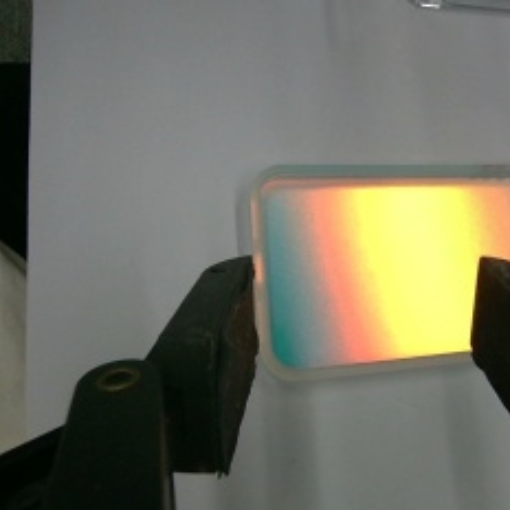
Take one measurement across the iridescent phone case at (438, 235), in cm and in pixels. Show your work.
True span ~ 7.5 cm
Edge pixels: (430, 164), (452, 357)
Span in pixels = sqrt((452 - 430)**2 + (357 - 164)**2) = 194 px
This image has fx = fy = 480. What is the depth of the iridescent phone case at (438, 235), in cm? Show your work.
Depth = focal length * true span / span in pixels = 480 * 7.5 / 194 = 18.6 cm
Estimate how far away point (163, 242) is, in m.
0.164
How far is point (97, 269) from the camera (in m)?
0.158
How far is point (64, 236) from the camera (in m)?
0.159
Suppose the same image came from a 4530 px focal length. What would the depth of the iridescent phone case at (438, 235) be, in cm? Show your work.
Depth = focal length * true span / span in pixels = 4530 * 7.5 / 194 = 175.1 cm
